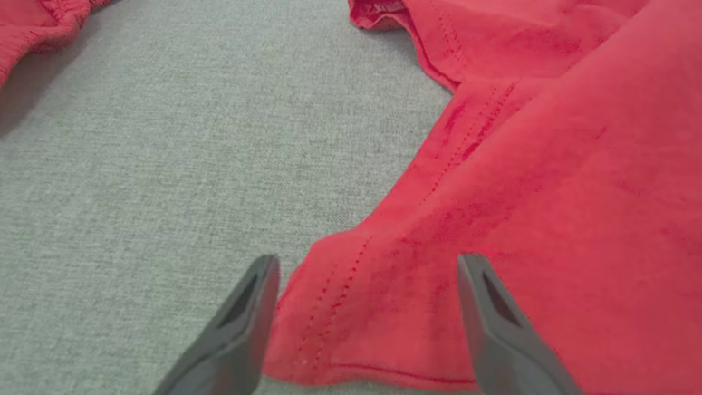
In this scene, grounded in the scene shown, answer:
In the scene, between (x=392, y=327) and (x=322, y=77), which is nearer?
(x=392, y=327)

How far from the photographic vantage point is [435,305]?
129 millimetres

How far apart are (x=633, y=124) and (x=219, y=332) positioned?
0.561 feet

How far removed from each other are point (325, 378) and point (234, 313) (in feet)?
0.14

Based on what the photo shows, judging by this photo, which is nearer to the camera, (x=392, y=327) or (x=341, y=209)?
(x=392, y=327)

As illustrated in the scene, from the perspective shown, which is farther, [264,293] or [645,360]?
[645,360]

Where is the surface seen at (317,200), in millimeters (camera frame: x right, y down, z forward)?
(-12, 1, 157)

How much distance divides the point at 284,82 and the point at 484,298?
0.494 feet

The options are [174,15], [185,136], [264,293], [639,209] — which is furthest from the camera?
[174,15]

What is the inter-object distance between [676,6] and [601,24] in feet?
0.11

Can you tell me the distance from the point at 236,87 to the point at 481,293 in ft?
0.51

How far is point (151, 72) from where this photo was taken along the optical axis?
0.707 feet

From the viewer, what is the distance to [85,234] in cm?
14.8

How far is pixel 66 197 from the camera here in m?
0.16

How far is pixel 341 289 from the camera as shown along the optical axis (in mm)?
123

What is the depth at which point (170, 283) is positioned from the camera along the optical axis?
0.443 feet

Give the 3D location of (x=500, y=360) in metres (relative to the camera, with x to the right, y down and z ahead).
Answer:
(0.028, 0.030, 0.077)

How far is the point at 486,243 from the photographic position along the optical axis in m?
0.14

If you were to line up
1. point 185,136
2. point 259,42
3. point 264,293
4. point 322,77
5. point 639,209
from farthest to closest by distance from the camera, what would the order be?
1. point 259,42
2. point 322,77
3. point 185,136
4. point 639,209
5. point 264,293

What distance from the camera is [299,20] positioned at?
0.846 ft

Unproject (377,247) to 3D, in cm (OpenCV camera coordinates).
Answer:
(0.8, 1.5, 12.9)

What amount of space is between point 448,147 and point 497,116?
26mm

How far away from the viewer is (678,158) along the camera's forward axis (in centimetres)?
16.6
